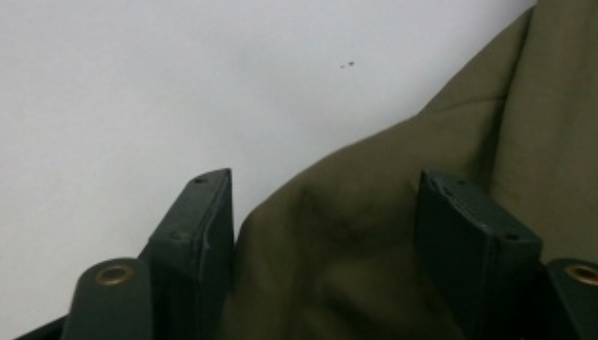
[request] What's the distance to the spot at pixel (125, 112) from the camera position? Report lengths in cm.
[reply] About 16.1 centimeters.
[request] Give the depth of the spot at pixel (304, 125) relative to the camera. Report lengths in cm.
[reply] That's 16.0 centimeters.
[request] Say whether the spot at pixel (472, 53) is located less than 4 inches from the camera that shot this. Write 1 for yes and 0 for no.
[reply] 0
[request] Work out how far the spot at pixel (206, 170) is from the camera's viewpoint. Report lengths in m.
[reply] 0.152 meters from the camera.
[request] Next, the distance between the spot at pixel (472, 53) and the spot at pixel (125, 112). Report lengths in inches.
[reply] Close to 5.8 inches.
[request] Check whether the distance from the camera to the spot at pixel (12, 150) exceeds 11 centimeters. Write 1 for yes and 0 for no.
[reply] 1
